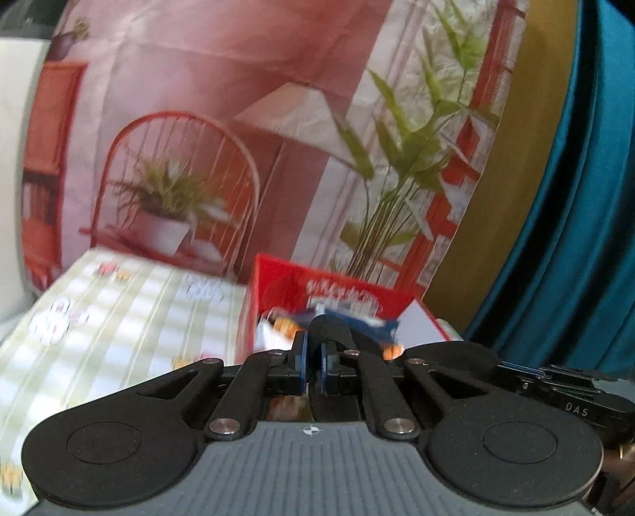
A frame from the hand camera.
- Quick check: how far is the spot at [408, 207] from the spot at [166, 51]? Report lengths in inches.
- The distance is about 26 inches.
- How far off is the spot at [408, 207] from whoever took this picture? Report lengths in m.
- 0.68 meters.
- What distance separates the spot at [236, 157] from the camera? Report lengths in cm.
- 59 centimeters from the camera.
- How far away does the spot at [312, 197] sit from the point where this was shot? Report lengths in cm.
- Its depth is about 65 centimeters.
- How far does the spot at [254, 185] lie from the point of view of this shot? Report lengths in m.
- Somewhere near 0.62 meters.
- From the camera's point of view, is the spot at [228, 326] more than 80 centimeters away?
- No
